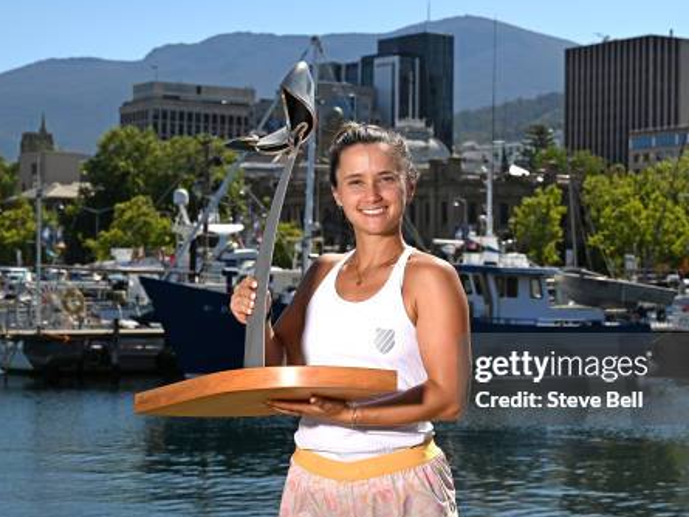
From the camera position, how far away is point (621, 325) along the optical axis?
51.6m

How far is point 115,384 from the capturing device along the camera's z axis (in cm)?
5044

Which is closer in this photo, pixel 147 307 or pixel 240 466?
pixel 240 466

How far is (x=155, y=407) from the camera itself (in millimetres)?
4592

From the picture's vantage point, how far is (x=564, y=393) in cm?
4377

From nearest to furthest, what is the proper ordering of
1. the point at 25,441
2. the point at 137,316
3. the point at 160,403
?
the point at 160,403 → the point at 25,441 → the point at 137,316

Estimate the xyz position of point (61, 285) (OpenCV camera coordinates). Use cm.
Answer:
(-1143, 109, 6289)

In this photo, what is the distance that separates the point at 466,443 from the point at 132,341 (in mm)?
23253

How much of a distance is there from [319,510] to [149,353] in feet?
162

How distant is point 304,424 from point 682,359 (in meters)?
51.2

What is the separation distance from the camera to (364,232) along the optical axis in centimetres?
499

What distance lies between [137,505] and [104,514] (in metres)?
1.14

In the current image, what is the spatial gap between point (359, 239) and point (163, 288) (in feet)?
151

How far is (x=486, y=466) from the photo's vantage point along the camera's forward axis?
2922 cm

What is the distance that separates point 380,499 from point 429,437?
27 cm

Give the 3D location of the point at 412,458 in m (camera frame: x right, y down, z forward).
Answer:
(0.21, 0.63, 4.84)

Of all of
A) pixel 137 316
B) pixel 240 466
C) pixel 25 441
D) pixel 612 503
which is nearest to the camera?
pixel 612 503

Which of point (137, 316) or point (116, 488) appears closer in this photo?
point (116, 488)

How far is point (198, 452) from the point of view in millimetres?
32050

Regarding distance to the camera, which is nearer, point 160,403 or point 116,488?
point 160,403

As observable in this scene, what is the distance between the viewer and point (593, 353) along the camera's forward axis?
50151 mm

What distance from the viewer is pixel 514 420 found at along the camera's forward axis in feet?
125

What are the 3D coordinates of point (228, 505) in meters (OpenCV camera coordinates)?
(-1.82, 3.87, 24.36)
